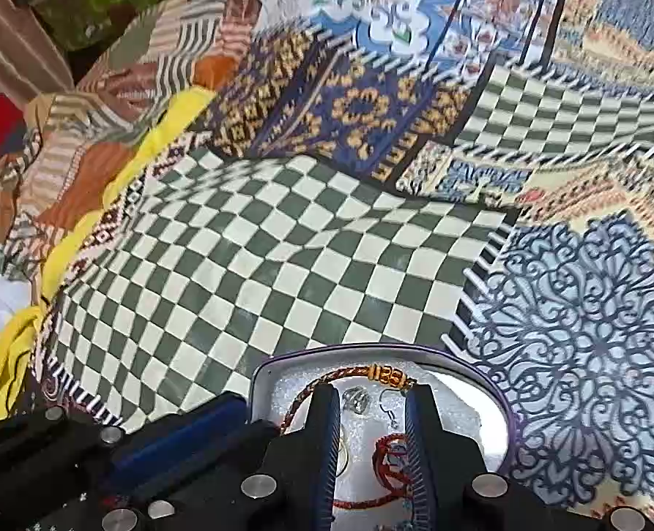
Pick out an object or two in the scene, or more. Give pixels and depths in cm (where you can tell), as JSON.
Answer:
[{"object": "patchwork bedspread", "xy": [599, 317], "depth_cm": 15.7}, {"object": "braided red-gold cord necklace", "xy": [357, 374]}]

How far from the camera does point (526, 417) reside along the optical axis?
6.15 inches

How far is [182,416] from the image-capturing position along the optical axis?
141mm

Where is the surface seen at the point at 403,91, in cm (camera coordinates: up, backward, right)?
(12.9, -31.3, 5.4)

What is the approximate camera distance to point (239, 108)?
318mm

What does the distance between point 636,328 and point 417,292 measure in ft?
0.314

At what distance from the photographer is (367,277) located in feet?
0.681

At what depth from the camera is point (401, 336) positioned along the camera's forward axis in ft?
0.629

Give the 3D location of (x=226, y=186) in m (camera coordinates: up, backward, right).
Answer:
(0.048, -0.265, -0.061)

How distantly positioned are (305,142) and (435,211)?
0.357 feet

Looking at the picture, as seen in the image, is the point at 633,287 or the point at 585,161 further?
the point at 585,161

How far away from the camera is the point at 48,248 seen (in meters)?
0.531

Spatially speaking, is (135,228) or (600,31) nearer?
(135,228)

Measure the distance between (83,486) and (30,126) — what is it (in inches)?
34.66

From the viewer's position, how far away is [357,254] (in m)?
0.216

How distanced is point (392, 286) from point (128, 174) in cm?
28.9

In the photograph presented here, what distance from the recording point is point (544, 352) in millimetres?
161

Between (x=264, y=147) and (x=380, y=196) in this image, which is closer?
(x=380, y=196)
